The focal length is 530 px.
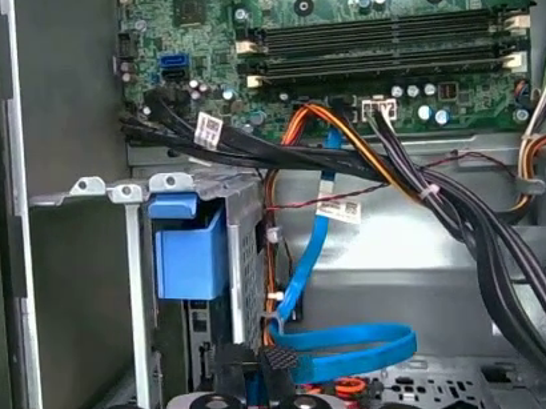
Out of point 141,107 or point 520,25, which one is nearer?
point 520,25

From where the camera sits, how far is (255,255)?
251 millimetres

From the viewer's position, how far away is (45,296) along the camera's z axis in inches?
9.29

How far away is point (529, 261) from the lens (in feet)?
0.80

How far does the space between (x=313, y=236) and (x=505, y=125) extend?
132 mm

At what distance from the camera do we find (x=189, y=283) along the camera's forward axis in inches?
7.85

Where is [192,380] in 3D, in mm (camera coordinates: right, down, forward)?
(-32, 68, 209)

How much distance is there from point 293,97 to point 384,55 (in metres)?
0.06

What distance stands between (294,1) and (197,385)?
0.745 ft

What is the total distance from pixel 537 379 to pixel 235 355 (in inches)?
9.72

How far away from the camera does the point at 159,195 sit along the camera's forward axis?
0.20 meters

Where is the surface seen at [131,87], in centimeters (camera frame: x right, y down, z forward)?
(-9.3, -7.7, 33.6)

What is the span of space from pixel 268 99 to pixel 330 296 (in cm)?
13.4

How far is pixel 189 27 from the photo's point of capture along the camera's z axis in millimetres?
327

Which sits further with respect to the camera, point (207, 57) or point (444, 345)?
point (444, 345)

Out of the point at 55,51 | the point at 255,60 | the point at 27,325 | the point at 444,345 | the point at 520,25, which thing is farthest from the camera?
the point at 444,345

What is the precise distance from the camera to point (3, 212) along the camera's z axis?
0.19m

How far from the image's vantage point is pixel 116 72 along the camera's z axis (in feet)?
1.05

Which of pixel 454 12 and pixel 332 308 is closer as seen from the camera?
pixel 454 12

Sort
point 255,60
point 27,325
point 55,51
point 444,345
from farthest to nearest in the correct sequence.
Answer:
point 444,345 > point 255,60 > point 55,51 > point 27,325

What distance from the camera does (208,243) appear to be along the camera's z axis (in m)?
0.20

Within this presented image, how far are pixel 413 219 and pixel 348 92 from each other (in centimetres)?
9.2

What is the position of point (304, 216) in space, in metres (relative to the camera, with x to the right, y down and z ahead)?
(0.020, 0.007, 0.352)
